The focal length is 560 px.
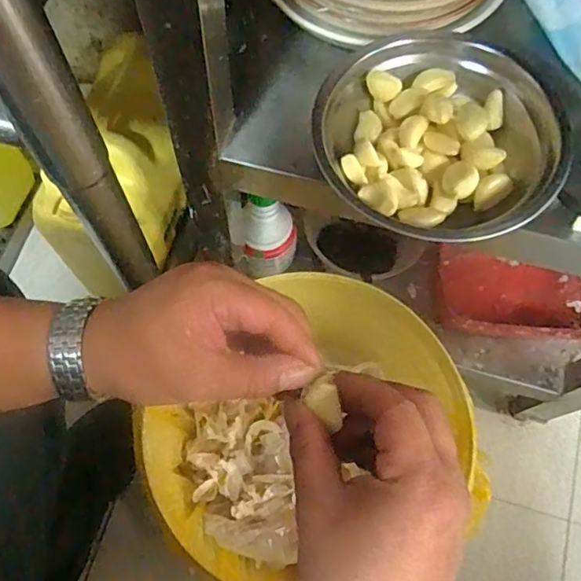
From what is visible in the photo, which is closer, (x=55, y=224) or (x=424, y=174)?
(x=424, y=174)

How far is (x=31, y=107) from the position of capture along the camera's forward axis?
300 mm

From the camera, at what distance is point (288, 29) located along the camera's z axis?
45.9 cm

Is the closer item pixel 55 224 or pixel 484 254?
pixel 55 224

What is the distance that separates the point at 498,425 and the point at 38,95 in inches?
29.45

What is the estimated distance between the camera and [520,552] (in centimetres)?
75.5

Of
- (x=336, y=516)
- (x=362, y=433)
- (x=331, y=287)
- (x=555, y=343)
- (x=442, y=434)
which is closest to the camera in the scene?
(x=336, y=516)

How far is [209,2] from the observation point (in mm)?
315

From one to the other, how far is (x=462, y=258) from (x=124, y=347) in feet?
1.785

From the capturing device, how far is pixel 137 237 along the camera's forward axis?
443 millimetres

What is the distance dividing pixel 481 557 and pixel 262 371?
0.621 m

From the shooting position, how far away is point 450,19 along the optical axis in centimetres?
42.9

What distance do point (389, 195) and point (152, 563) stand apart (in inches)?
24.77

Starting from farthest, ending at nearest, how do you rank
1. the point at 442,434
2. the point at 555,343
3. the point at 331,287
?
the point at 555,343, the point at 331,287, the point at 442,434

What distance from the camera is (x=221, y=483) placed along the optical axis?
554 mm

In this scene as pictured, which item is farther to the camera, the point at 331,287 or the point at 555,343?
the point at 555,343

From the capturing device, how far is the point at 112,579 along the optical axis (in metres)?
0.728

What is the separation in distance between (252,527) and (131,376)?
30.0cm

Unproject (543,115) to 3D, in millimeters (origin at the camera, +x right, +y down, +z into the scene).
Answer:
(169, -117, 395)

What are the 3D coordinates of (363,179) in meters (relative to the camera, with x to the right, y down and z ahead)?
(0.050, -0.076, 0.394)

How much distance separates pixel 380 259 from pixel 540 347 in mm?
219

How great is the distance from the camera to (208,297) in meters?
0.283

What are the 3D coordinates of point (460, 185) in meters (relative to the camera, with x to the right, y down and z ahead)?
(0.110, -0.068, 0.379)
